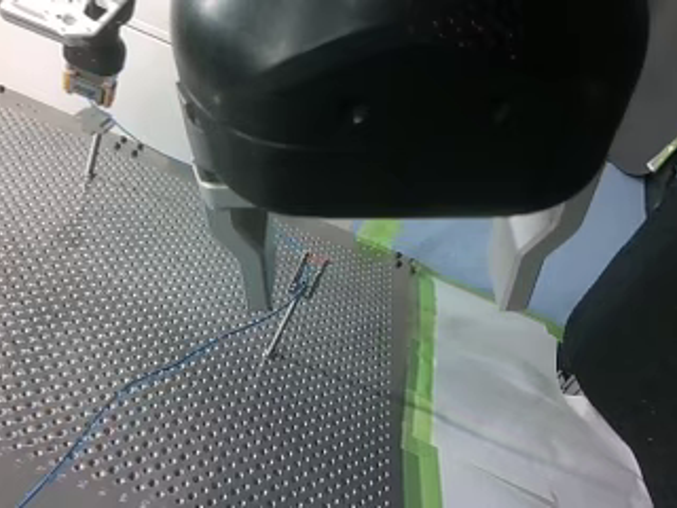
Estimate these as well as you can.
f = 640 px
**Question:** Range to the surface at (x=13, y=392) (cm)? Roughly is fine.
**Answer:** I'd estimate 64 centimetres.

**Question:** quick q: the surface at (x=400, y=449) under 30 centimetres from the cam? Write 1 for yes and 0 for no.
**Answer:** 0

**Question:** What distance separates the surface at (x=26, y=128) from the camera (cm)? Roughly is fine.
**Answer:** 102 centimetres.

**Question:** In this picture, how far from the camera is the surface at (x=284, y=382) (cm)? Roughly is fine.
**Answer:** Estimated at 81 centimetres.

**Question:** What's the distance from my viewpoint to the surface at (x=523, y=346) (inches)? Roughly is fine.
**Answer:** The surface at (x=523, y=346) sits about 45 inches away.

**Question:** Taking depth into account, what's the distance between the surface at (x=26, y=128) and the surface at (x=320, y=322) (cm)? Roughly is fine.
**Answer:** They're about 56 centimetres apart.

